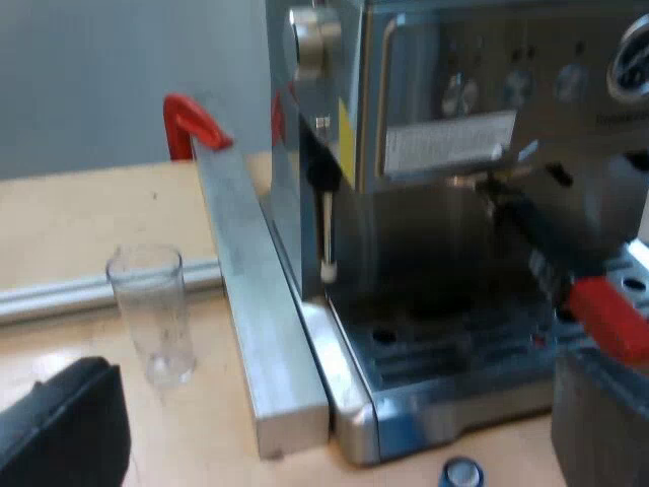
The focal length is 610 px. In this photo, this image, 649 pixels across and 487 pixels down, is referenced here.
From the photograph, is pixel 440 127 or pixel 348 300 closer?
pixel 440 127

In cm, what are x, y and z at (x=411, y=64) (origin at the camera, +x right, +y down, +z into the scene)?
(3.5, -8.8, 27.9)

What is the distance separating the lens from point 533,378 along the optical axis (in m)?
0.440

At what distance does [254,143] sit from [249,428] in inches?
20.58

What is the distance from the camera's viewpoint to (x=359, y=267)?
1.614 feet

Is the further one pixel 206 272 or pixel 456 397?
pixel 206 272

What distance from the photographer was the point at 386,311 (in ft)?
1.591

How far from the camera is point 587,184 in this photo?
507 mm

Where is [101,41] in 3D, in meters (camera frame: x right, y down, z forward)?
(-0.304, -0.287, 0.816)

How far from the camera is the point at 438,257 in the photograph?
51.2 centimetres

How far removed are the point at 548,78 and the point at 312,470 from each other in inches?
11.78

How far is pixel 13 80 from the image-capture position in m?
0.815

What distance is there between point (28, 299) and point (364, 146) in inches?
14.98

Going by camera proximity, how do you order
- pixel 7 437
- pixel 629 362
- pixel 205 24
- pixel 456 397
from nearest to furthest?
1. pixel 7 437
2. pixel 629 362
3. pixel 456 397
4. pixel 205 24

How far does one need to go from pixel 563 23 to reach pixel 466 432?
0.979ft

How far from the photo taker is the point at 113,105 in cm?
86.6

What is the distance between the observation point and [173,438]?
0.459 meters

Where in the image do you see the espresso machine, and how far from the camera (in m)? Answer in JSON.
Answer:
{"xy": [456, 152], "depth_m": 0.315}
